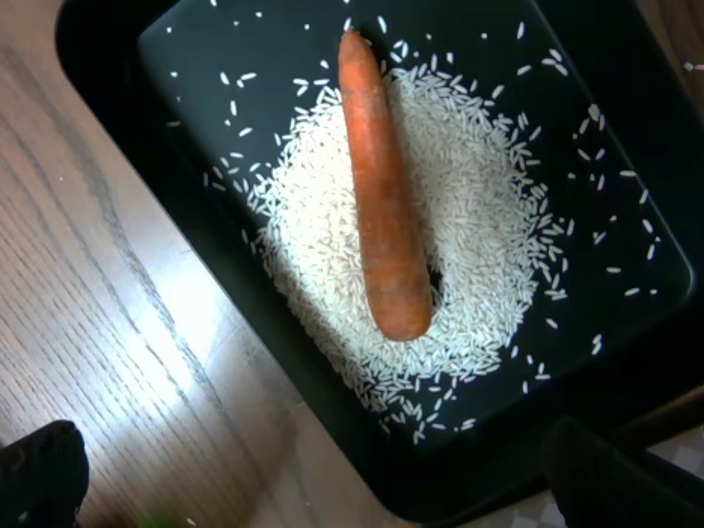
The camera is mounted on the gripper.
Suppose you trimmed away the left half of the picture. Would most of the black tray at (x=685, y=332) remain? yes
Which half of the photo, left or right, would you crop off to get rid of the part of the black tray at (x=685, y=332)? right
